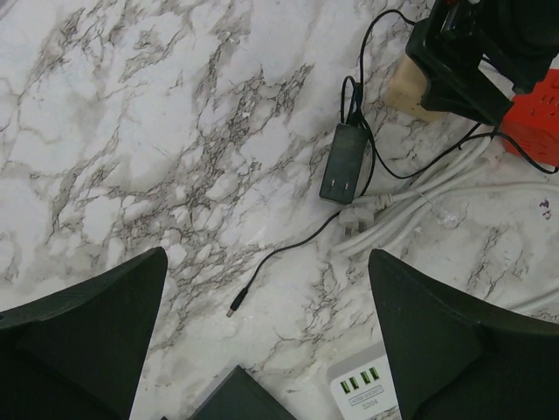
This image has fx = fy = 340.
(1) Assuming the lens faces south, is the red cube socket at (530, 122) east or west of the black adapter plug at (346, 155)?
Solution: west
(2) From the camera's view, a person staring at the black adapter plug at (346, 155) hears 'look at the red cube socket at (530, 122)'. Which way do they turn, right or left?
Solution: right
